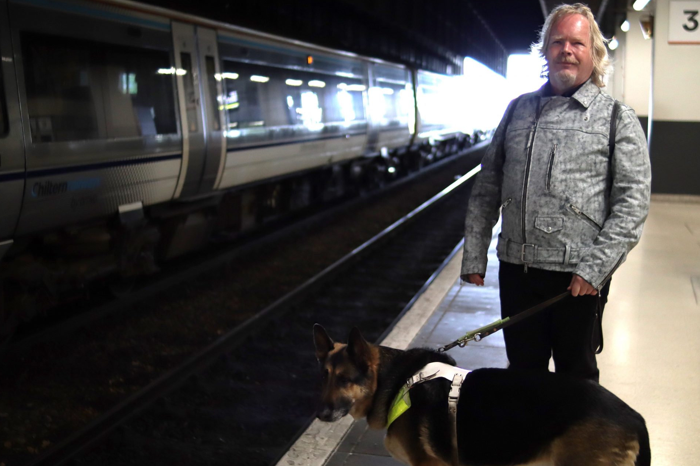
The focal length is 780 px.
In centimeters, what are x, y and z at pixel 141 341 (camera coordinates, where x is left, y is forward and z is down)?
(179, 677, 93)

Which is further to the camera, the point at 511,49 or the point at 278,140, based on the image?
the point at 511,49

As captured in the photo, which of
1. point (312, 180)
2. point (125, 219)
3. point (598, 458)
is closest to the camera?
point (598, 458)

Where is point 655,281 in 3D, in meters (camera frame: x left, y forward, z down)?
(-3.10, 7.74, 0.49)

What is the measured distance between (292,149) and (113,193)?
200 inches

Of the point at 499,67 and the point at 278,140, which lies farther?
the point at 499,67

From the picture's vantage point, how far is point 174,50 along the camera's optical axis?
28.6 feet

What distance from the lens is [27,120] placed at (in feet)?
20.2

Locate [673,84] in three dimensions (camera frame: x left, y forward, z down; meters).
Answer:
(-5.52, 13.05, -2.53)

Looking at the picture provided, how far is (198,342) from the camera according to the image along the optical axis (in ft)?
22.4

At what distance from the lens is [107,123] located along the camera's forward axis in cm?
741

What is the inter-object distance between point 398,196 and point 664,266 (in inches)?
390

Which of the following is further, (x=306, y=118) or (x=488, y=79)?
(x=488, y=79)

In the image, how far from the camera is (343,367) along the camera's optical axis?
293 cm

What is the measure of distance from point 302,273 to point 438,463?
22.3 ft

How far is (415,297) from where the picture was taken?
747cm

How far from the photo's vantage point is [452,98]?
1208 inches

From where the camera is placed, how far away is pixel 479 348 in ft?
18.2

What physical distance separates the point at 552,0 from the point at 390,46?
9017 millimetres

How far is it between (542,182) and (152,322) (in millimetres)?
5150

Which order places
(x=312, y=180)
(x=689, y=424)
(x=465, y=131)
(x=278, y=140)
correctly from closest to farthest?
(x=689, y=424) < (x=278, y=140) < (x=312, y=180) < (x=465, y=131)

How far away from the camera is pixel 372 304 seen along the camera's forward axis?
8323mm

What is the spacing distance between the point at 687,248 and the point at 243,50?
6231 mm
